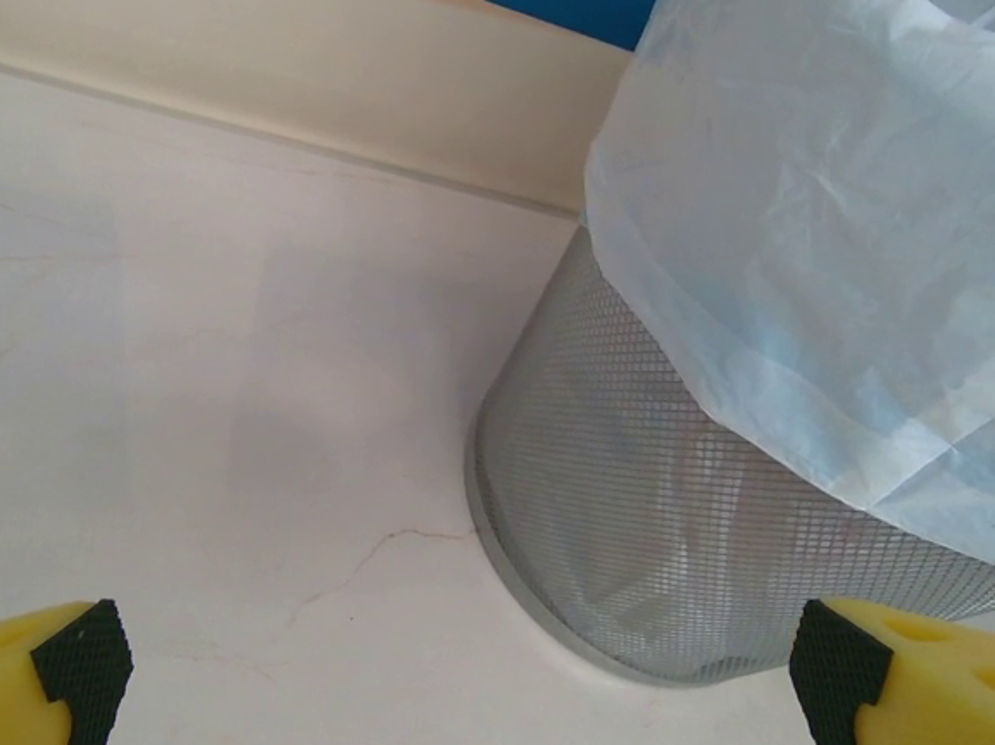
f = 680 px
In the end effector's own frame, reaching the white bag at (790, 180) takes a move of 0.073 metres right, 0.048 metres up and 0.082 metres forward.
